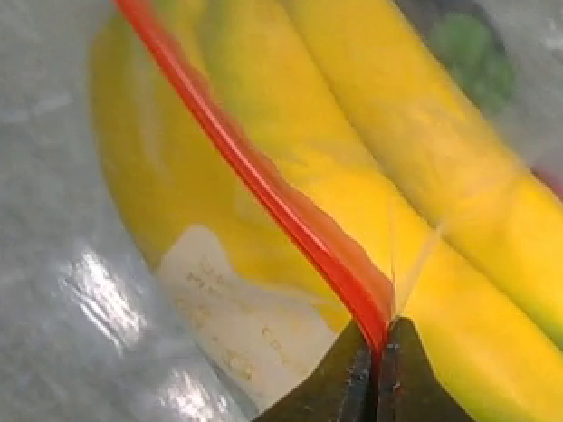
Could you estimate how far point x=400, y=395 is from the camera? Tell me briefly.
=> About 9.5cm.
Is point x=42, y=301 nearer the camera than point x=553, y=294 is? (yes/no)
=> No.
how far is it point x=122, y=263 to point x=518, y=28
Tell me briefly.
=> Roughly 22.8cm.
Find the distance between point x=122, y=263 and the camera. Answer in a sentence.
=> The camera is 35.8cm from point x=122, y=263.
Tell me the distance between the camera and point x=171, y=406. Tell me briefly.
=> Looks like 34.2cm.
